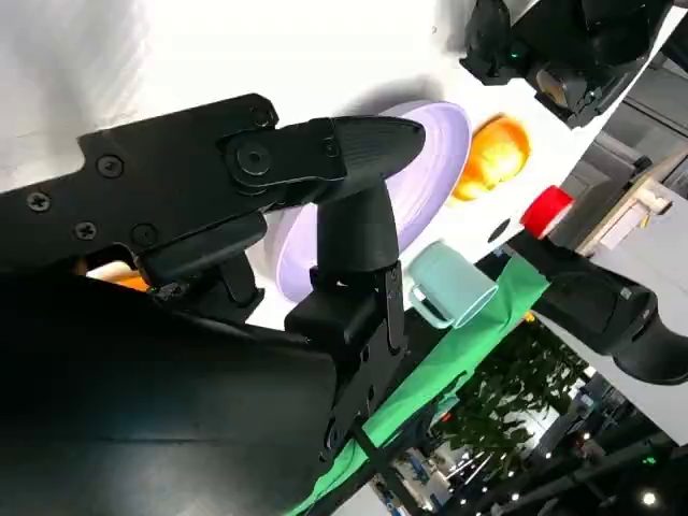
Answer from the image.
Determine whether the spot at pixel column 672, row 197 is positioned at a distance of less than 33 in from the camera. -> nope
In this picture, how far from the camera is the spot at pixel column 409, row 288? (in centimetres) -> ~58.8 cm
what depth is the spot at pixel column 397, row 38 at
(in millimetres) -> ~248 mm
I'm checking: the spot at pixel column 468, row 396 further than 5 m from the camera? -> nope
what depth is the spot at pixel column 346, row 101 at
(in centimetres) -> ~25.7 cm
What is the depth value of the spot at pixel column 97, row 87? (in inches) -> ~6.2 in
